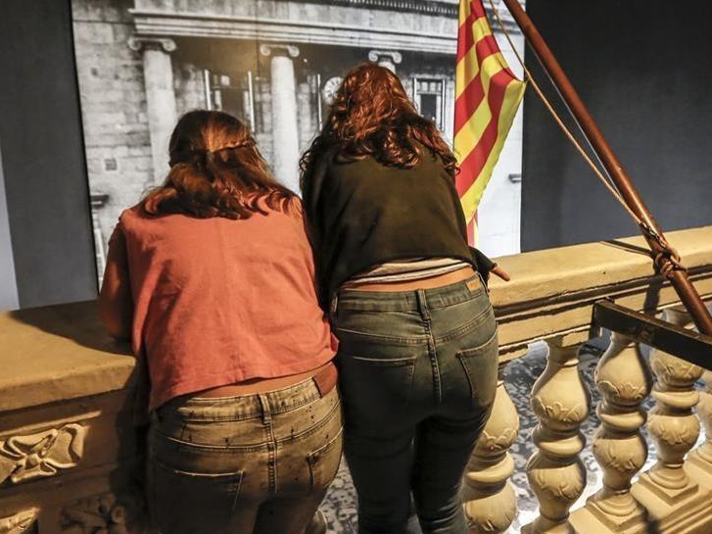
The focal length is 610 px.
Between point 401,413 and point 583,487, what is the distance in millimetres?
789

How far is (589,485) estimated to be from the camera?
3.59 m

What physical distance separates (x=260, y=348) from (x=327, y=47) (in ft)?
12.3

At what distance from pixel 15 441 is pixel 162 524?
0.26 meters

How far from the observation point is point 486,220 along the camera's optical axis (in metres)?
5.80

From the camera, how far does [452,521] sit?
1374 mm

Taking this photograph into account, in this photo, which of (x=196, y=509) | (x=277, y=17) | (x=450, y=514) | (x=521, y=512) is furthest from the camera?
(x=277, y=17)

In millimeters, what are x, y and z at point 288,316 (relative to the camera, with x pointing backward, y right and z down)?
(-1086, -113, 86)

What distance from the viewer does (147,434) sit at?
1144mm

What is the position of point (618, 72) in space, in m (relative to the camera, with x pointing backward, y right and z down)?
(-4.68, 2.13, -1.58)

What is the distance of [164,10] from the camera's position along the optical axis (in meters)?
3.76

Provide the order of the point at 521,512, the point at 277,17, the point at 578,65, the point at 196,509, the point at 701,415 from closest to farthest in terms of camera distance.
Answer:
the point at 196,509, the point at 701,415, the point at 521,512, the point at 277,17, the point at 578,65

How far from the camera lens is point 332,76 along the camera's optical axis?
4.47 m

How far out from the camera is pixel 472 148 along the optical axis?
2.35 metres

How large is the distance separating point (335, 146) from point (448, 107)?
13.4ft

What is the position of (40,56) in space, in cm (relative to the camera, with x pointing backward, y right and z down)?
(-345, -164, -111)

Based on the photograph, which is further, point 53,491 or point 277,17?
point 277,17

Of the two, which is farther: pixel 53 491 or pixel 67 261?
pixel 67 261

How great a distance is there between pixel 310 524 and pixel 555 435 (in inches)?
26.7

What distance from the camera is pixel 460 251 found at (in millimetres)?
1221

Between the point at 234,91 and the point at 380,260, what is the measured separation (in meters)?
3.21

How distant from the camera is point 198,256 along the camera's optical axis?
1.05m
